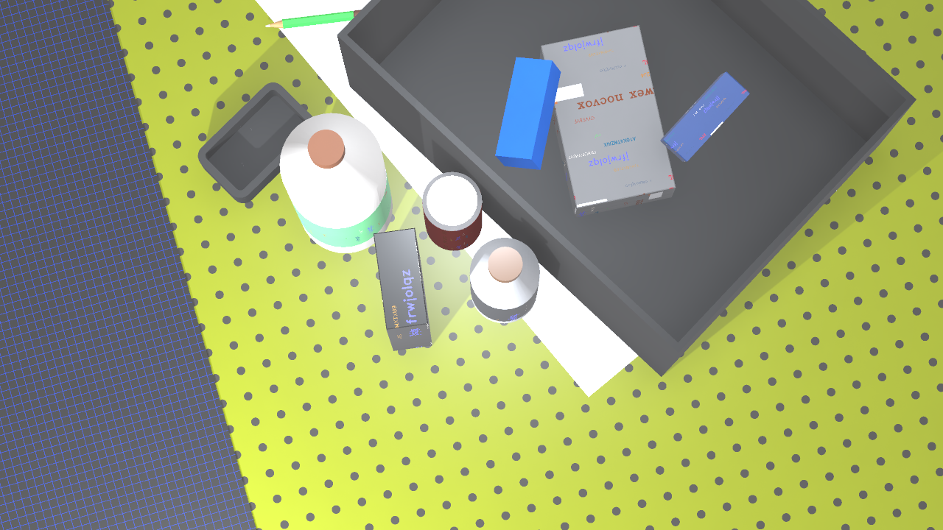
(1) The box at (402,289) closer than 1 m to the lens?
Solution: Nope
(2) What's the distance to the bottle at (337,182) from the camera position? Give it in m. Roughly is fine.
Solution: 2.2 m
(3) Compute the depth of the can at (452,210) in camera coordinates. Give it in m. Roughly is fine.
Solution: 2.3 m
(4) Distance, the box at (402,289) to the block at (528,113)? Give it in m. Roughly is fine.
Solution: 0.2 m
(5) What is the true 3D distance from the spot at (482,112) to the can at (452,210)? Give it in m. Roughly is fine.
Solution: 0.2 m
